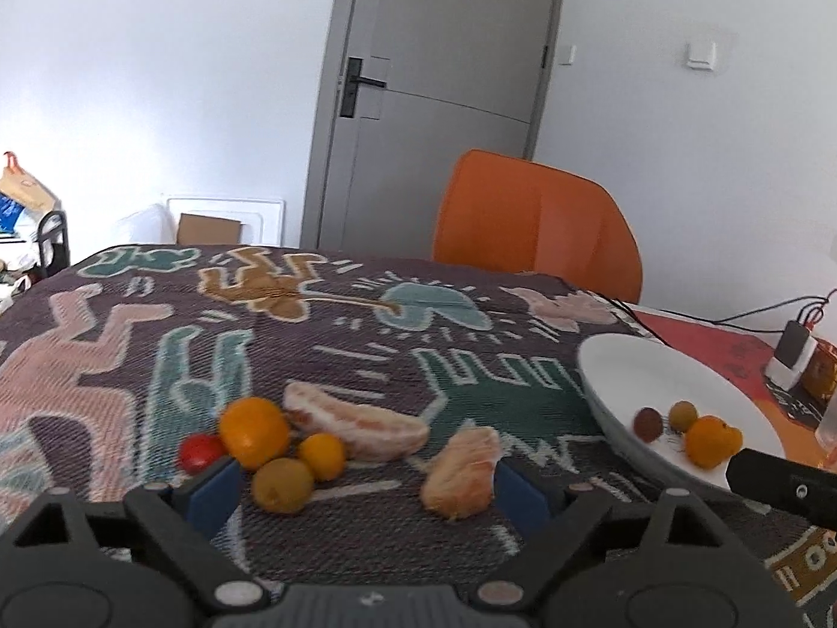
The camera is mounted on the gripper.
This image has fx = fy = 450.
Would the brownish-yellow fruit seen at (284, 482) be right of centre in a horizontally flipped copy of this image?
yes

Which half of the photo would a careless crop have to discard to lose the part of the patterned cloth seen at (123, 355), left or right?
left

